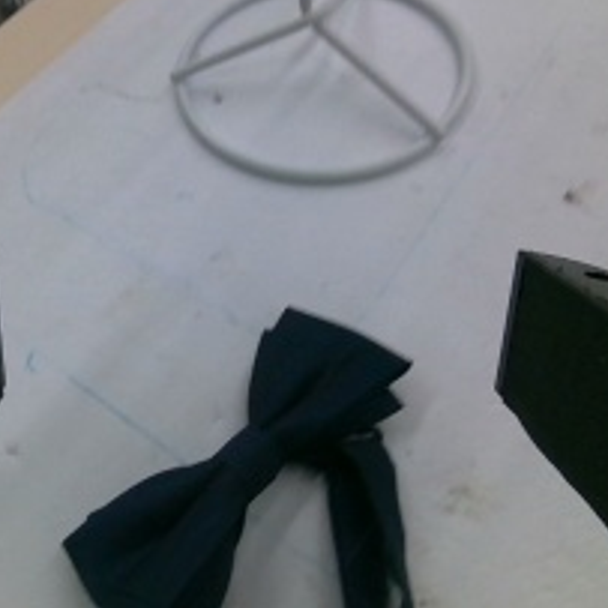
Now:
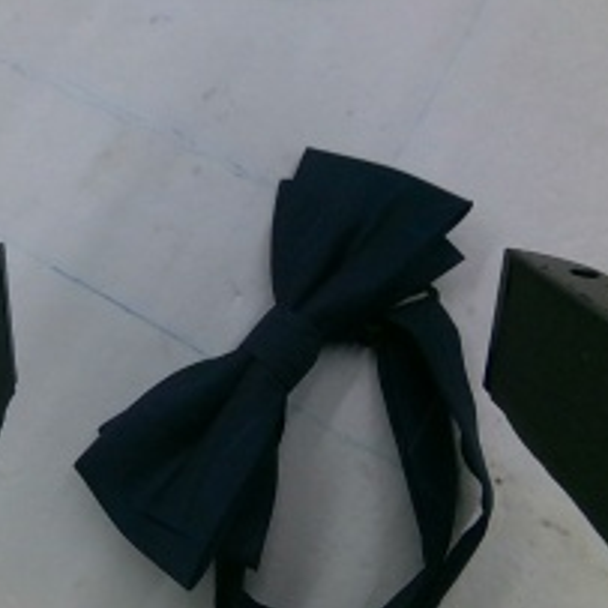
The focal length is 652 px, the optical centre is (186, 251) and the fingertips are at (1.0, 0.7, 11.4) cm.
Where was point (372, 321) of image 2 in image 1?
[327, 449]
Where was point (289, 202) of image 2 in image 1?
[268, 347]
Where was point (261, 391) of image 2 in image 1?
[227, 492]
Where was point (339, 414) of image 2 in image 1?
[292, 529]
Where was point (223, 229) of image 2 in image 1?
[213, 363]
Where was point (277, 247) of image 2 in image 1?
[254, 381]
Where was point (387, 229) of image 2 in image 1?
[343, 376]
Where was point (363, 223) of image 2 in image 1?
[325, 369]
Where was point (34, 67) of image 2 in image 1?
[81, 220]
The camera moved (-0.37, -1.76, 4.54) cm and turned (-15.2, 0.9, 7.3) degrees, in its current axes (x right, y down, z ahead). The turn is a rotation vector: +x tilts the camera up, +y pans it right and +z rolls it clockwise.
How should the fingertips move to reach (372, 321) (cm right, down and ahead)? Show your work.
In image 1: (327, 449)
Lens distortion: small
With the camera's turn undone = (327, 449) rotated by (15.2, -0.9, -7.3) degrees = (323, 253)
Parallax in y = 253 - 321 = -68 px
Pixels from centre = 253 - 251 = 2 px
Depth = (focal length × move down - pixels from centre × move ahead) / parallax = (652 × (-1.76) - 2 × 4.54) / (-68) = (-1147.52 - 9.08) / (-68) = -1156.6 / (-68) = 17.0 cm
Right of the camera = (x - centre x) × depth / focal length = (372 - 186) × 17.0 / 652 = 4.8 cm
Down from the camera = (y - centre y) × depth / focal length = (321 - 251) × 17.0 / 652 = 1.8 cm
From the fingertips = (right, down, depth) - fingertips = (4.8, 1.8, 17.0) - (1.0, 0.7, 11.4) = (3.8, 1.1, 5.6) cm
Between the fingers? no
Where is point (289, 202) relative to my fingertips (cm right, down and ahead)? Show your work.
In image 1: (268, 347)
Lens distortion: small
With the camera's turn undone = (268, 347) rotated by (15.2, -0.9, -7.3) degrees = (258, 163)
Parallax in y = 163 - 202 = -39 px
Pixels from centre = 163 - 251 = -88 px
Depth = (focal length × move down - pixels from centre × move ahead) / parallax = (652 × (-1.76) - (-88) × 4.54) / (-39) = (-1147.52 - (-399.52)) / (-39) = -748 / (-39) = 19.2 cm
Right of the camera = (x - centre x) × depth / focal length = (289 - 186) × 19.2 / 652 = 3.0 cm
Down from the camera = (y - centre y) × depth / focal length = (202 - 251) × 19.2 / 652 = -1.4 cm
From the fingertips = (right, down, depth) - fingertips = (3.0, -1.4, 19.2) - (1.0, 0.7, 11.4) = (2.0, -2.1, 7.8) cm
Between the fingers? no
